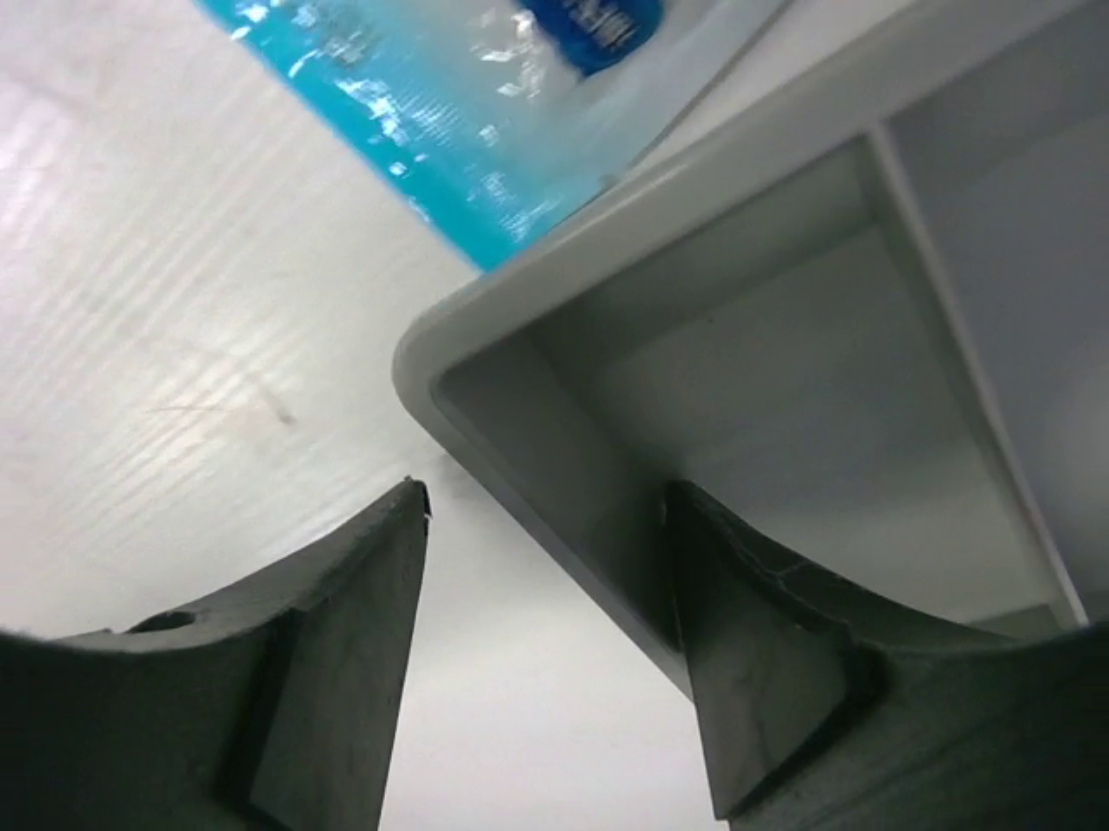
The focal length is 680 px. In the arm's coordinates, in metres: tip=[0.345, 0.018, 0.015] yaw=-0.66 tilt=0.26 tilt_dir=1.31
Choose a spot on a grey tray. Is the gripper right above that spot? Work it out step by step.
Grey tray: at (834, 319)
Spot straight below the gripper: (548, 476)
Error right in the picture ≈ 0.052 m
Error up in the picture ≈ 0.045 m
Picture right, in the arm's axes = (cos(yaw), sin(yaw)) = (cos(-0.66), sin(-0.66)) = (0.790, -0.613)
Picture up, in the arm's axes = (-sin(yaw), cos(yaw)) = (0.613, 0.790)
Move = error right * picture right + error up * picture up = 0.052 * (0.790, -0.613) + 0.045 * (0.613, 0.790) = (0.069, 0.004) m
Goal = tip + move = (0.345, 0.018) + (0.069, 0.004) = (0.414, 0.022) m
Length of the move = sqrt(0.069^2 + 0.004^2) = 0.069 m
Lined up (within 0.02 m)? 0.069 >= 0.02, so no
